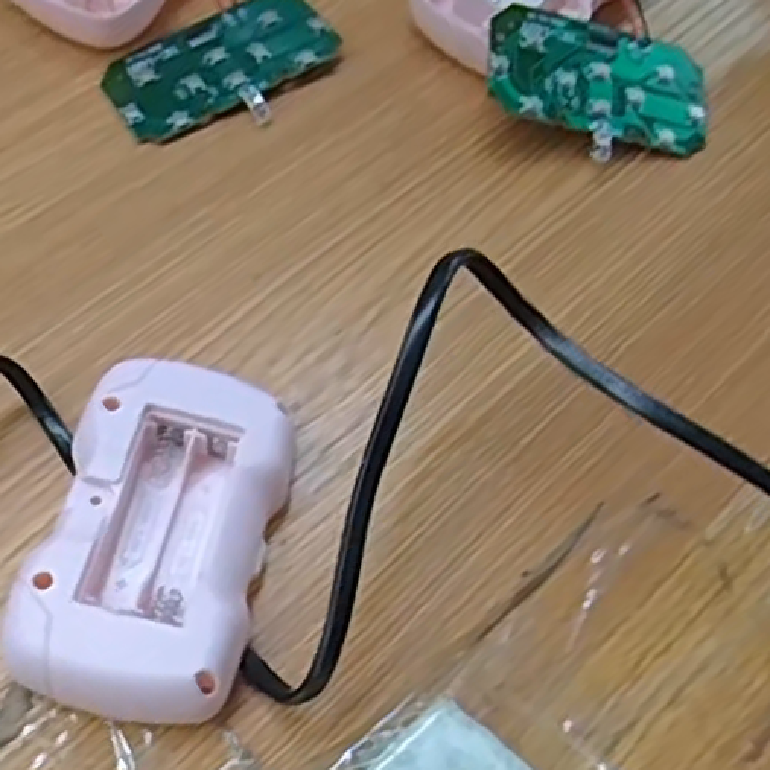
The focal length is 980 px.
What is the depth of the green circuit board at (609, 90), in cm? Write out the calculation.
Opposite edges: (488, 60), (706, 119)
True size ≈ 7.0 cm
Size in the image = √((706 - 488)² + (119 - 60)²) = 226 px
Depth = focal length × true size / size in the image = 980 × 7.0 / 226 = 30.4 cm
